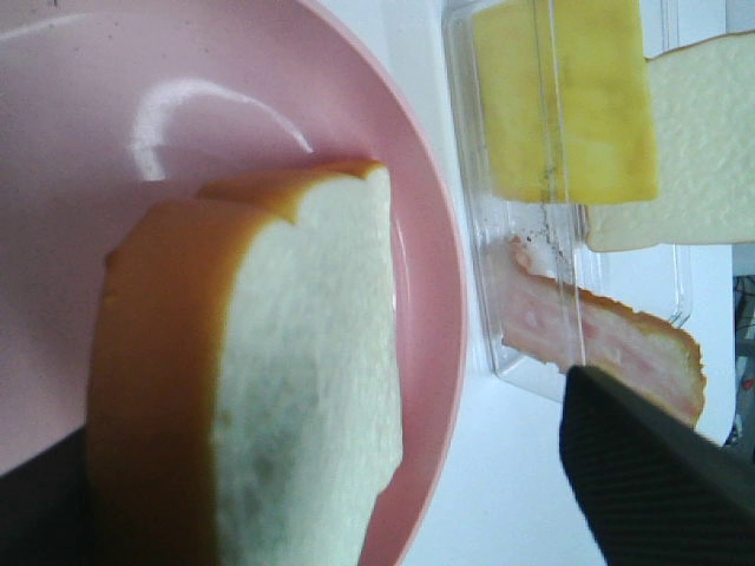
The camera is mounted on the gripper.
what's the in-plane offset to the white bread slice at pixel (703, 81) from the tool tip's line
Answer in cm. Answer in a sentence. Move the gripper 16.2 cm right and 5.1 cm up.
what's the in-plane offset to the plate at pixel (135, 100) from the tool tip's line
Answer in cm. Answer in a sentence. Move the gripper 6.2 cm left and 5.6 cm up.
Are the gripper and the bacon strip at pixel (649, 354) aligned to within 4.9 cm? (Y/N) N
